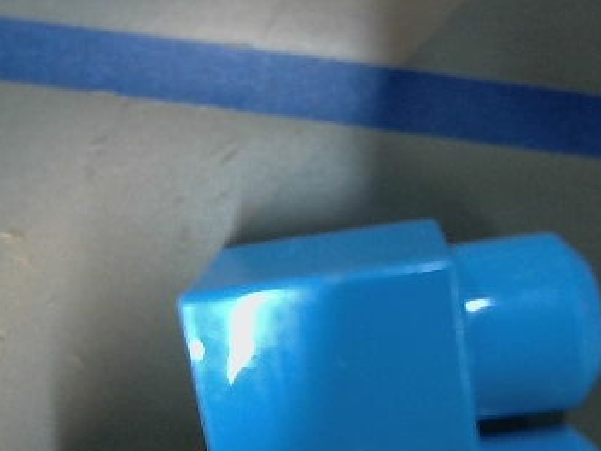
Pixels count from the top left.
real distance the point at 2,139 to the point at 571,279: 9.3 cm
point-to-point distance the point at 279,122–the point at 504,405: 5.7 cm
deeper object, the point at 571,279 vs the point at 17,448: The point at 17,448
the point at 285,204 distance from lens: 13.3 cm
